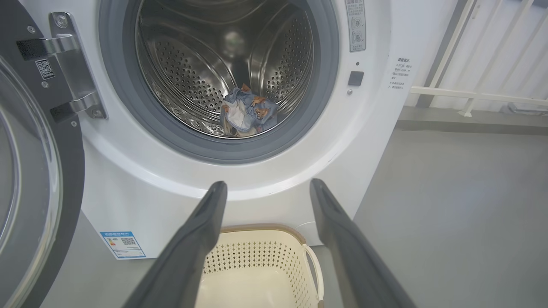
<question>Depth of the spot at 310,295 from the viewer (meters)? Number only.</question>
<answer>0.381</answer>
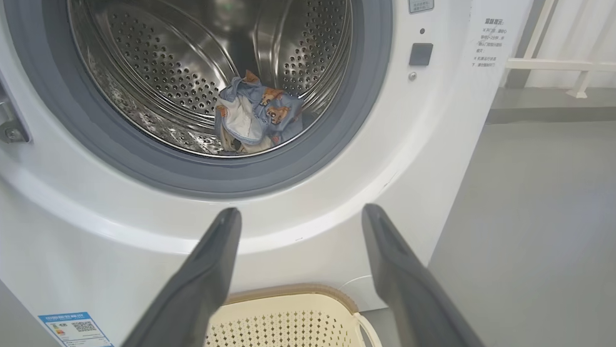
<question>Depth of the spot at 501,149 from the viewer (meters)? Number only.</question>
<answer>1.090</answer>
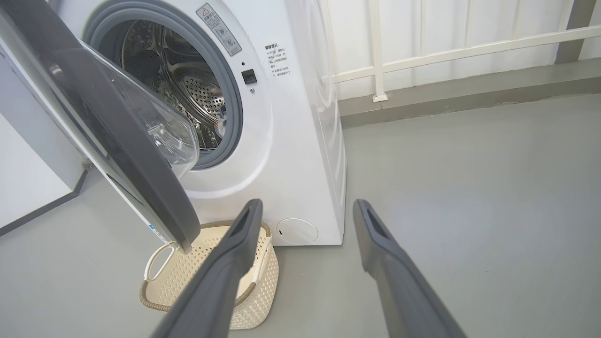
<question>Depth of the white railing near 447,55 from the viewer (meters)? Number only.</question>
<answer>0.998</answer>
